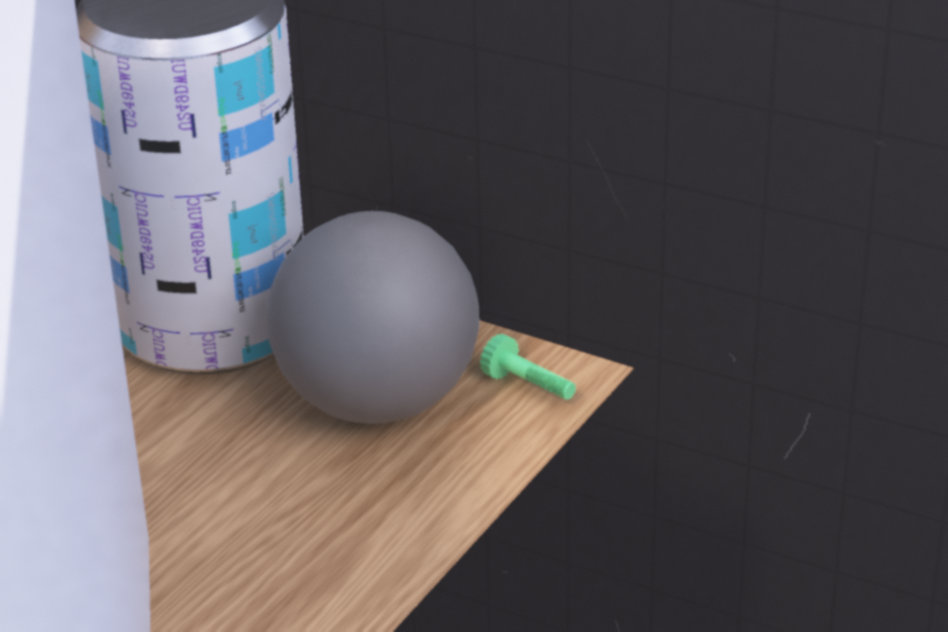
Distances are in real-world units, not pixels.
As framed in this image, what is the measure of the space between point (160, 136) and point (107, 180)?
31mm

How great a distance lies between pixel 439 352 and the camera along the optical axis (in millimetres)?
633

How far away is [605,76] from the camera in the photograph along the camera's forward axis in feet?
2.66

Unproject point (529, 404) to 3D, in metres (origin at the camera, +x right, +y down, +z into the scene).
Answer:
(0.018, 0.028, 0.673)

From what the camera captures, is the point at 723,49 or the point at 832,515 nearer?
the point at 723,49

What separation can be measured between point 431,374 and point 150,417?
0.10 m

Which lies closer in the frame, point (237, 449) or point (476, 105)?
point (237, 449)

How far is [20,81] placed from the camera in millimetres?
385

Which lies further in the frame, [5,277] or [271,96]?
[271,96]

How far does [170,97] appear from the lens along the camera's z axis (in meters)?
0.63

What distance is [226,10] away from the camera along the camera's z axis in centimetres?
64.0

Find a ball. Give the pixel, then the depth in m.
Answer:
[372, 317], 0.623 m

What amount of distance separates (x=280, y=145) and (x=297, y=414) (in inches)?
3.40

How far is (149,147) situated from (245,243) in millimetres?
46

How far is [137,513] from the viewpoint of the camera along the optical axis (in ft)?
1.90

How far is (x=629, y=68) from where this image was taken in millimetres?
804

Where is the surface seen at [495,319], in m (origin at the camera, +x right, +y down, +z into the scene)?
(0.009, 0.001, 0.901)

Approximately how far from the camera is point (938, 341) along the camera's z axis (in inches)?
31.48
